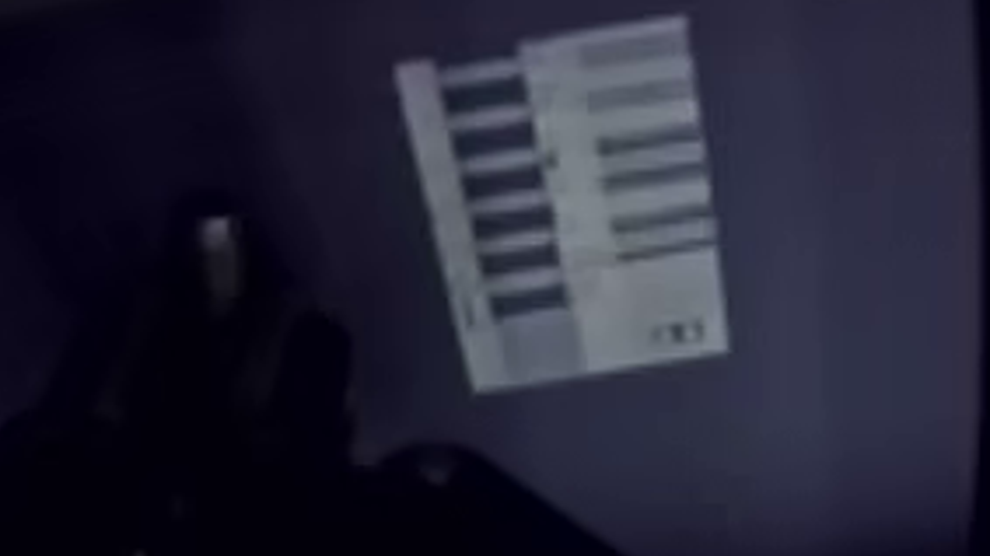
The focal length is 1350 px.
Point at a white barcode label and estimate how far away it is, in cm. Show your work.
Pixel: (554, 127)
Opposite edges: (431, 229), (707, 183)
Apparent size = √((707 - 431)² + (229 - 183)²) = 280 px
True size ≈ 3.6 cm
Distance from the camera = focal length × true size / apparent size = 1350 × 3.6 / 280 = 17.4 cm
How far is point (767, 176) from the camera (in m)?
0.168
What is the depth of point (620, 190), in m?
0.170
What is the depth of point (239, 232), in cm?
16.9
